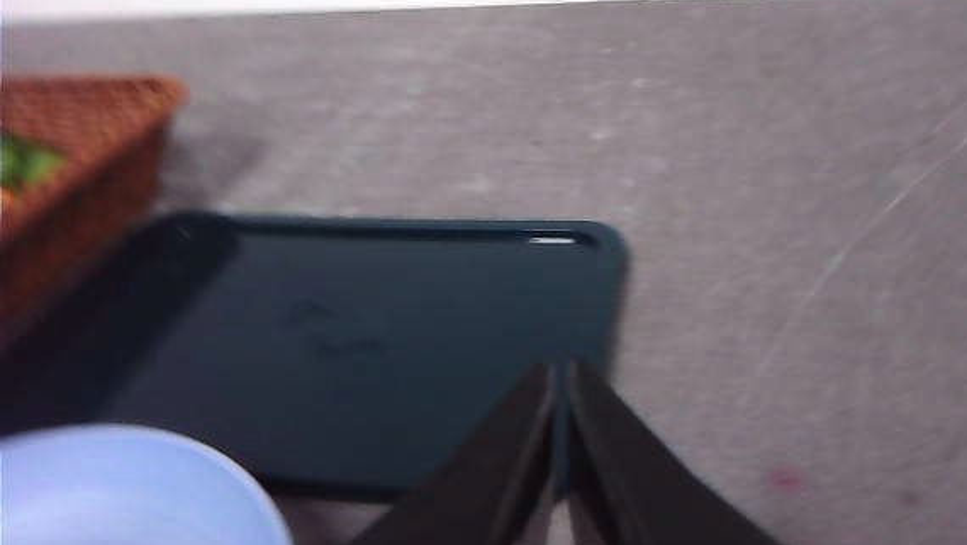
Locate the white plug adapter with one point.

Not in this picture

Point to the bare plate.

(119, 525)

